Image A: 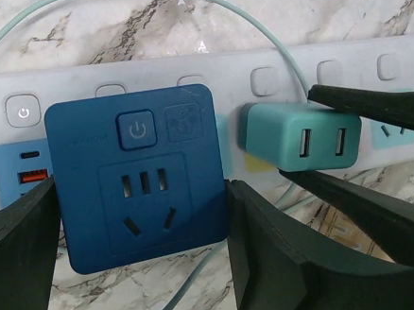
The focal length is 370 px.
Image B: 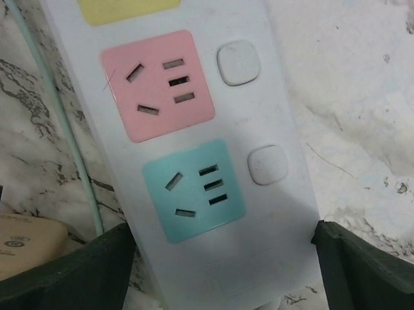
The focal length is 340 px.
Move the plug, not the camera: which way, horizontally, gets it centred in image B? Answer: right
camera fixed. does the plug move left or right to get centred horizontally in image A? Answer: left
